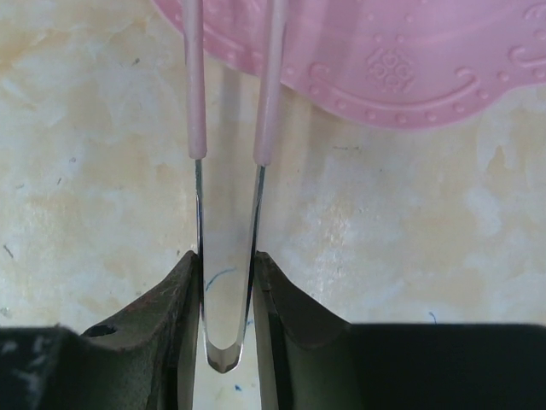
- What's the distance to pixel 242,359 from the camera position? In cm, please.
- 18.4 cm
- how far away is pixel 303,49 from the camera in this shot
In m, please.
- 0.161 m
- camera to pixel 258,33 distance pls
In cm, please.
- 15.6 cm
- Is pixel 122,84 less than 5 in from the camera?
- no
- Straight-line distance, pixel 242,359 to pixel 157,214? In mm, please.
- 84 mm
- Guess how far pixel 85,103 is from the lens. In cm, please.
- 16.5 cm
